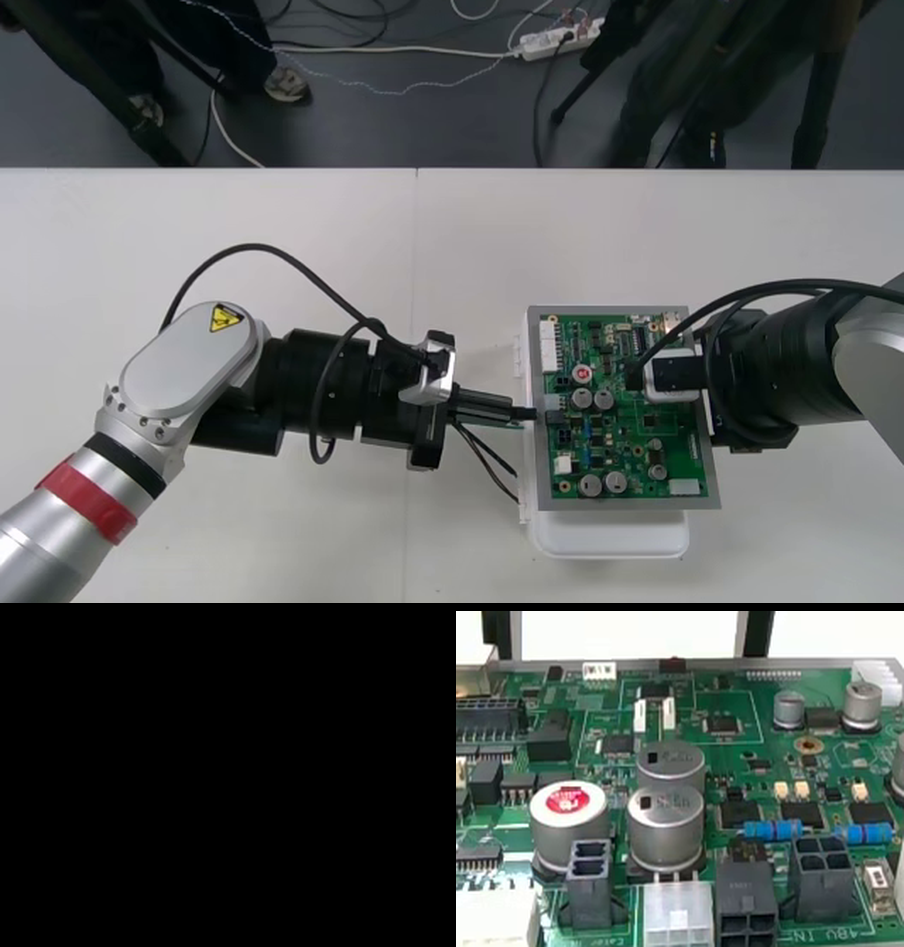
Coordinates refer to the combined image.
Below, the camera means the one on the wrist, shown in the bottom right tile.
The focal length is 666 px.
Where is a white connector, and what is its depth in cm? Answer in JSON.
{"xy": [676, 937], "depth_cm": 13.6}
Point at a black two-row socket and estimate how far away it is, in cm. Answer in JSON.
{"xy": [744, 902], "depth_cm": 13.7}
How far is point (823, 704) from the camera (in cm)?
24.2
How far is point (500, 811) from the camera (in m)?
0.19
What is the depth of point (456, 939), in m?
0.13
